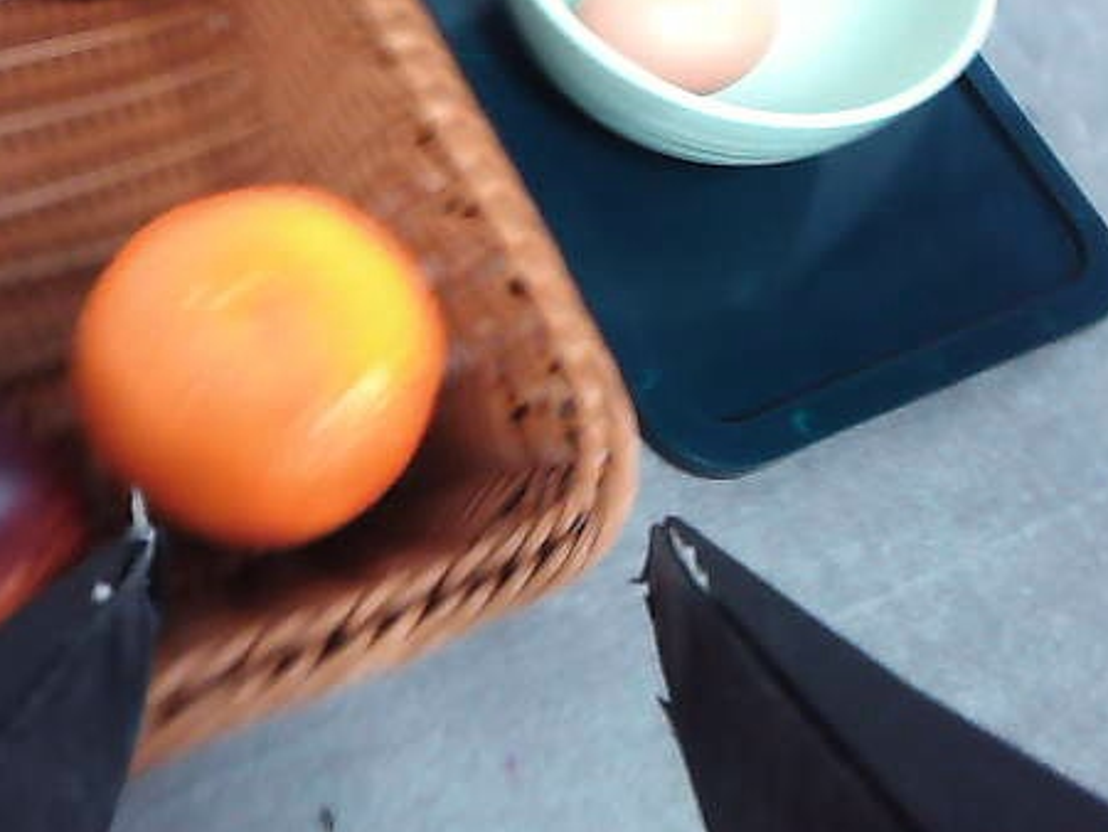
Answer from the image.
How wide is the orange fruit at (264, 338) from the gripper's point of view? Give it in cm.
7.4
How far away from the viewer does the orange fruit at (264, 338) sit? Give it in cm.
21.9
